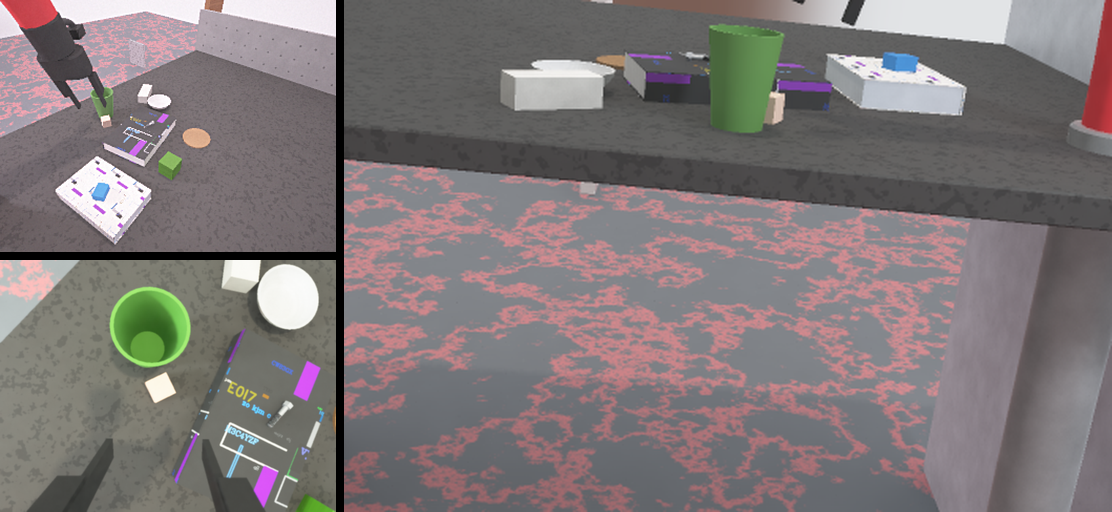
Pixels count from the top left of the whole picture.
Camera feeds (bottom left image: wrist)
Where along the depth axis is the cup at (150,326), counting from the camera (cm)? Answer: 25.5 centimetres.
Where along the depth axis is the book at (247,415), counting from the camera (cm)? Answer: 25.3 centimetres.
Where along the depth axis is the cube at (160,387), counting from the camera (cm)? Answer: 24.5 centimetres.
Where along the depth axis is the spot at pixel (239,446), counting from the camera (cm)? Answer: 25.0 centimetres.
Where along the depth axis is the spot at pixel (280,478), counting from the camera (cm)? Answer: 25.5 centimetres.
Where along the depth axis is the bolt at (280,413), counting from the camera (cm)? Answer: 25.1 centimetres.
